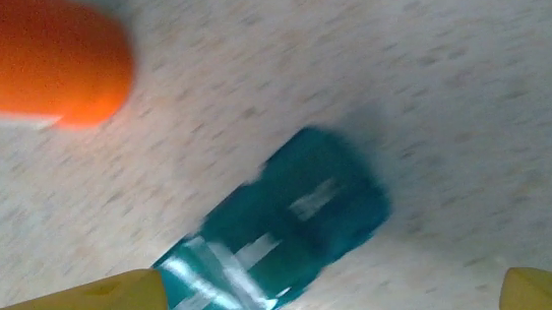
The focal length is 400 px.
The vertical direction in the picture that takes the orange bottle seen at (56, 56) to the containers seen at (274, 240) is down.
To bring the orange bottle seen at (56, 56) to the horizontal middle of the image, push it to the right.
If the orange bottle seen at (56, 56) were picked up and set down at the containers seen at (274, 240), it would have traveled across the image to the right.
